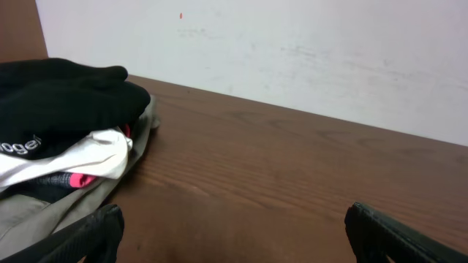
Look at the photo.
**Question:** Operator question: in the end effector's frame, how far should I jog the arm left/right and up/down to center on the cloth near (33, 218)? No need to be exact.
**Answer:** 17 cm left and 8 cm down

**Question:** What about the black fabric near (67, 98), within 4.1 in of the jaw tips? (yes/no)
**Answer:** No

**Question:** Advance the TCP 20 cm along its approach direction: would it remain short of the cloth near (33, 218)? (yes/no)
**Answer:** No

